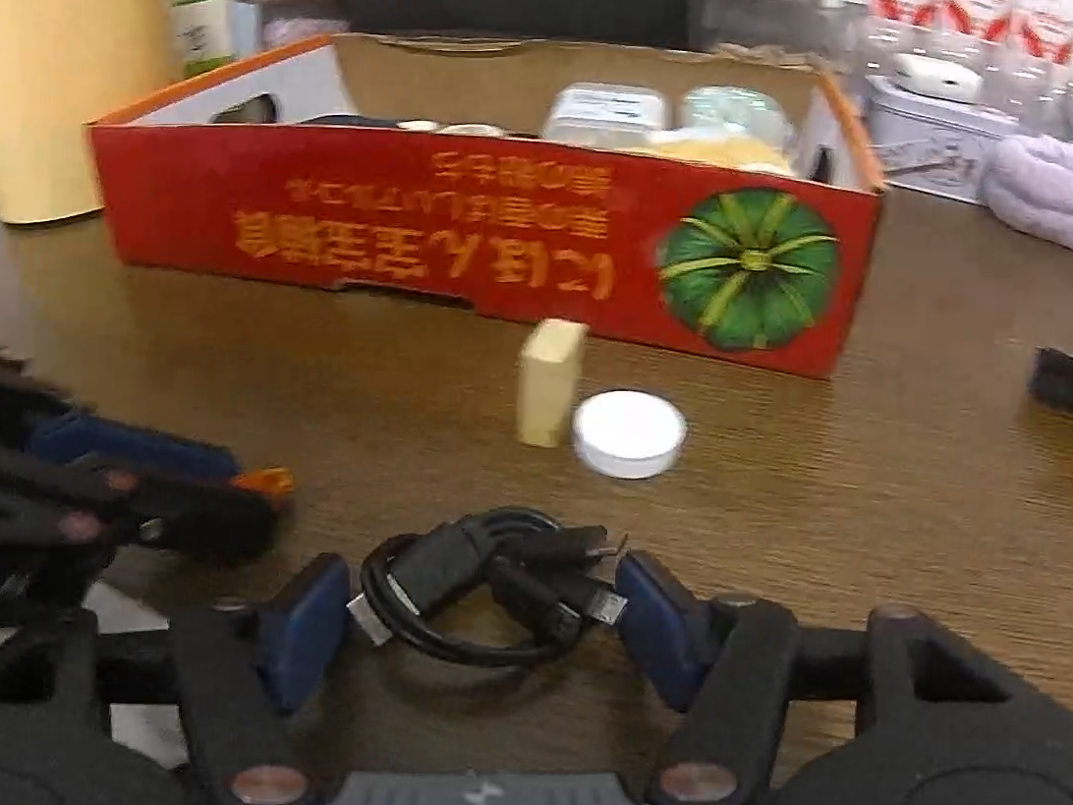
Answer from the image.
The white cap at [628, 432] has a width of 31 millimetres.
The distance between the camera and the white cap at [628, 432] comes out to 201 millimetres.
